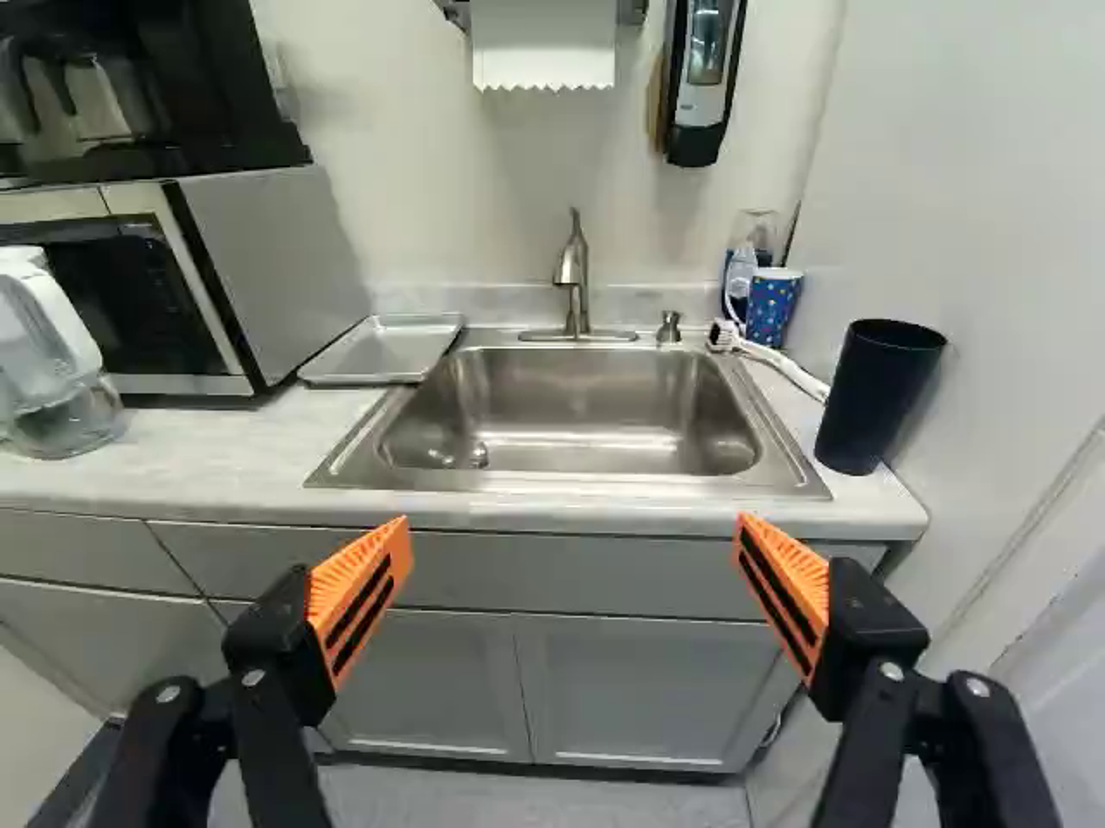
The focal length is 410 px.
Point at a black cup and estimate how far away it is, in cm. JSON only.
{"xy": [888, 357], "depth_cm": 41.7}
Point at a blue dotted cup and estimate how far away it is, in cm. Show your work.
Pixel: (777, 285)
Edges: (764, 344), (779, 268)
Size in the image = √((779 − 764)² + (344 − 268)²) = 77 px
Real size ≈ 13.9 cm
Distance from the camera = focal length × real size / size in the image = 410 × 13.9 / 77 = 74.0 cm
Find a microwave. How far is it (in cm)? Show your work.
Pixel: (209, 283)
Edges: (176, 181), (195, 394)
Size in the image = √((195 − 176)² + (394 − 181)²) = 214 px
Real size ≈ 30.6 cm
Distance from the camera = focal length × real size / size in the image = 410 × 30.6 / 214 = 58.6 cm
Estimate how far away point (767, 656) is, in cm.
62.9
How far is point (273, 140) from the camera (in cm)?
67.3
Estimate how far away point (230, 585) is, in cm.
58.7
